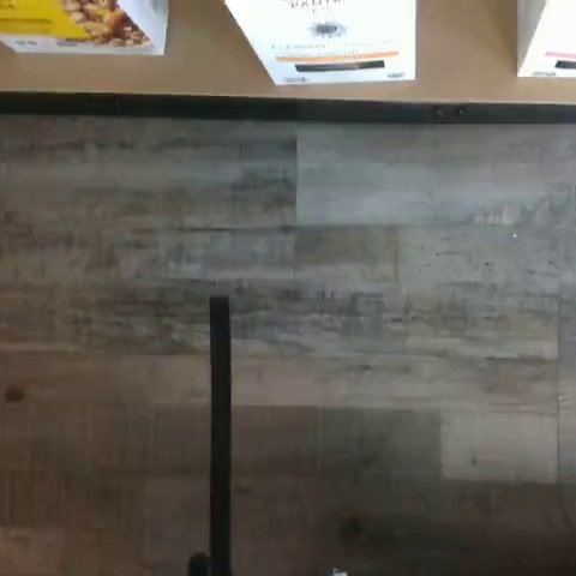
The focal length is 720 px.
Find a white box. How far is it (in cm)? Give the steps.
Location: (306, 41)
Opposite edges: (250, 42), (415, 42)
Size in the image = 415 − 250 = 165 px
Real size ≈ 12.0 cm
Distance = focal length × real size / size in the image = 720 × 12.0 / 165 = 52.4 cm
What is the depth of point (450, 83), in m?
0.616
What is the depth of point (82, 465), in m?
0.689
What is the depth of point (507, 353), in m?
0.675
